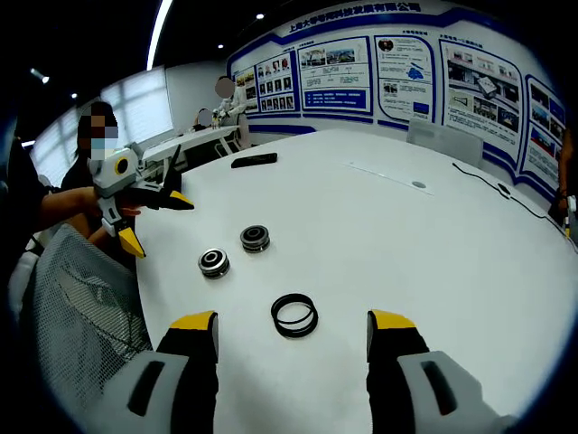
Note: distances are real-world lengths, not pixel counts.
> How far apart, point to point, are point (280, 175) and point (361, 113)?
Approximately 203 centimetres
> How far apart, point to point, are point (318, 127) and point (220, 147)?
Approximately 138 centimetres
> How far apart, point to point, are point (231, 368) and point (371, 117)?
Approximately 240 centimetres
